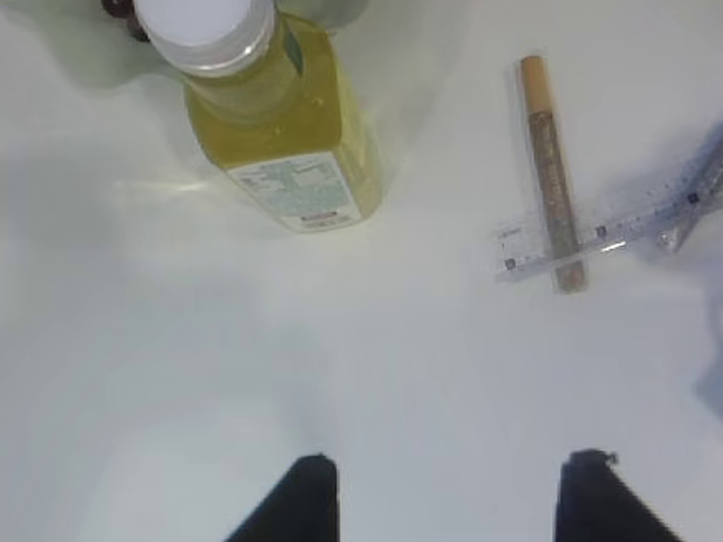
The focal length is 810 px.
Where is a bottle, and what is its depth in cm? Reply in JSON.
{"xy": [274, 116], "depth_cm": 30.0}
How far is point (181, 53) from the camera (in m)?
0.249
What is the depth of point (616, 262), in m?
0.430
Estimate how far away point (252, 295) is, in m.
0.440
